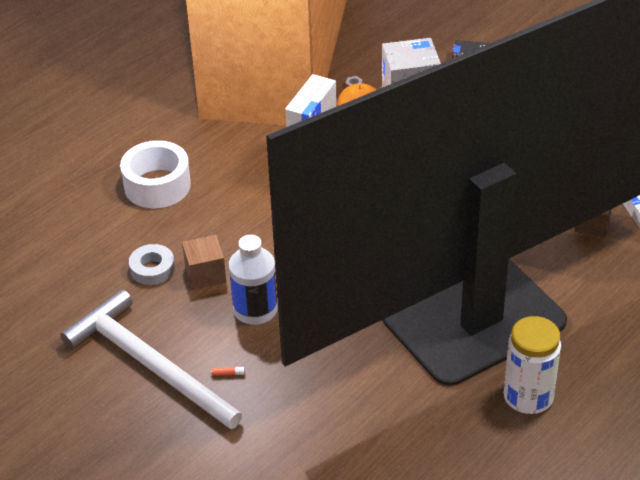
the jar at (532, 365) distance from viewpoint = 1.79 m.
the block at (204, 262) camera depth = 2.02 m.
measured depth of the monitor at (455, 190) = 1.78 m.
